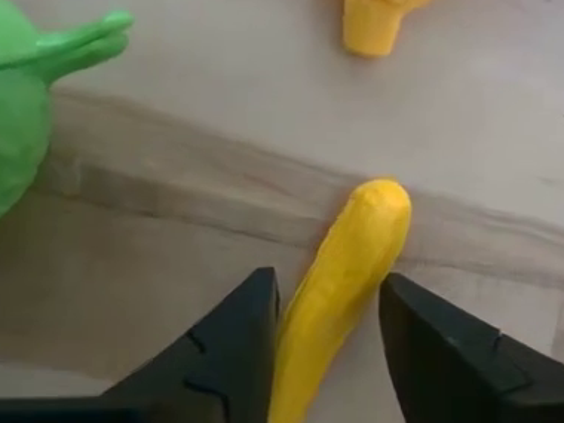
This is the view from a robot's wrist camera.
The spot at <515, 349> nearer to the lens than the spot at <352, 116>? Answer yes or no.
yes
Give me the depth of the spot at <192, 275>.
~10.7 cm
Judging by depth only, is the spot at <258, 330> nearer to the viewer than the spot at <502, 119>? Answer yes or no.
yes
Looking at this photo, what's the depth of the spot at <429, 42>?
~11.5 cm
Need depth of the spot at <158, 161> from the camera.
~10.5 cm
